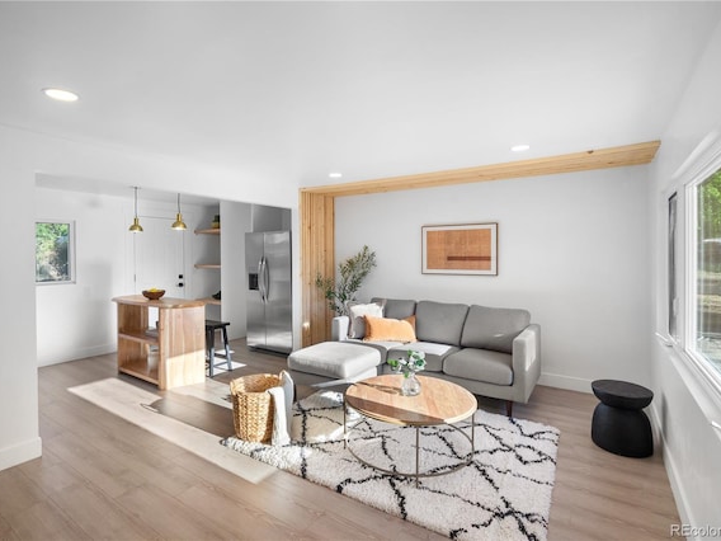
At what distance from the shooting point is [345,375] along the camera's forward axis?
3.60 meters

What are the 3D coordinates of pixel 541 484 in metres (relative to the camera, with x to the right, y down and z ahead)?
(1.12, 1.33, 2.52)

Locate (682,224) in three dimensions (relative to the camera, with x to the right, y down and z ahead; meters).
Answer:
(2.05, -0.30, 2.63)

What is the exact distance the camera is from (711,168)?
80.1 inches

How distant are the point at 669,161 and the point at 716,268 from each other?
1165mm

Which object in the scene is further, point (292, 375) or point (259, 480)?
point (292, 375)

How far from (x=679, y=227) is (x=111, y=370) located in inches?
233

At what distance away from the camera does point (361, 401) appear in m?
2.74

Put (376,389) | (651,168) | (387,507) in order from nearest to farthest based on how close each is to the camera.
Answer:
(387,507) → (376,389) → (651,168)

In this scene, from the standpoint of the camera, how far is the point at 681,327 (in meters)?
2.67

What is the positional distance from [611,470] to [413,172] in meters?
3.11

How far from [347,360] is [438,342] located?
1270mm

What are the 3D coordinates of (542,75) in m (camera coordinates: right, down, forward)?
(0.95, -1.02, 2.12)

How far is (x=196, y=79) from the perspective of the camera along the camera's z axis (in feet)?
6.77

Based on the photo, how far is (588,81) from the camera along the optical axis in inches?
87.3

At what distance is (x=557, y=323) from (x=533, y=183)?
1554mm

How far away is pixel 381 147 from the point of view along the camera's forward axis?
3.47 meters

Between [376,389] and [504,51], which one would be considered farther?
[376,389]

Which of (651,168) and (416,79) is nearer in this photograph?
(416,79)

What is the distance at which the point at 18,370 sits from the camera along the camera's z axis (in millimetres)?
2740

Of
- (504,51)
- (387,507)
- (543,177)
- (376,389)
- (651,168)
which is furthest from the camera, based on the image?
(543,177)

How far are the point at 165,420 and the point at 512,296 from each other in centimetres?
379

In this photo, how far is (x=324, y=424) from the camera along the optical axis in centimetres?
334
